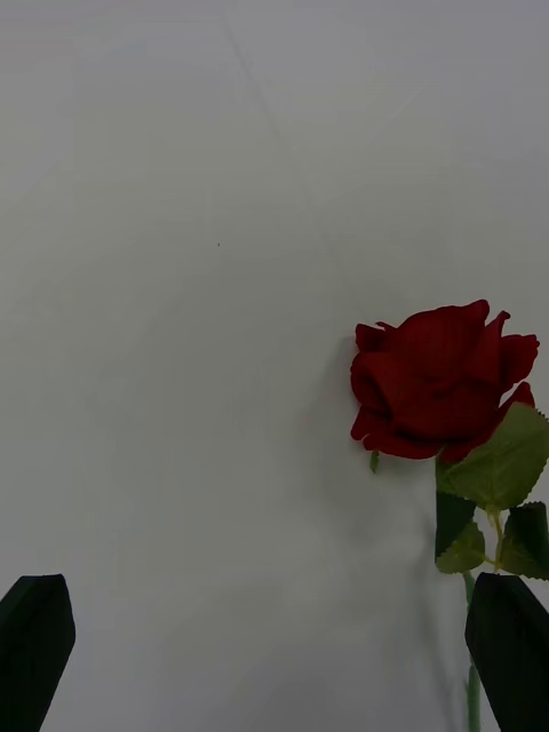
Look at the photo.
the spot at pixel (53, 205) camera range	226mm
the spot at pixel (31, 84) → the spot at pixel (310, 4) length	190mm
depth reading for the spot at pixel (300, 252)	259mm
